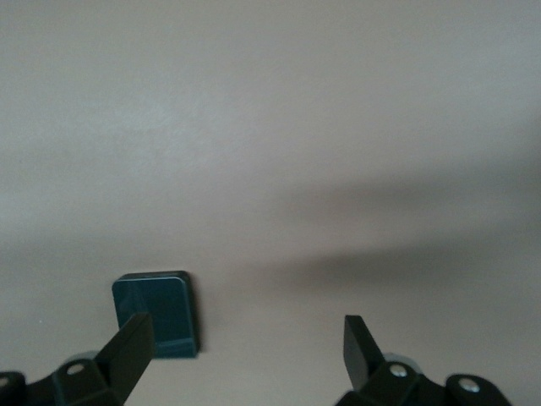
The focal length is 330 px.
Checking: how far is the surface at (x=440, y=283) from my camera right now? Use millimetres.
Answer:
About 292 mm from the camera.
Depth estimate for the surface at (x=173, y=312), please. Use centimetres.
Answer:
The camera is 30.6 cm from the surface at (x=173, y=312).
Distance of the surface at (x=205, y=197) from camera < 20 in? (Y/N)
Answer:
Y
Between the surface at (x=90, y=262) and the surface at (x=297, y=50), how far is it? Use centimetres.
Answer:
About 27.6 cm, straight-line.
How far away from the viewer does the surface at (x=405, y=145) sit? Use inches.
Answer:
I'd estimate 10.9 in.
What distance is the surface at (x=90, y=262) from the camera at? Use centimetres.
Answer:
Depth: 31.8 cm.
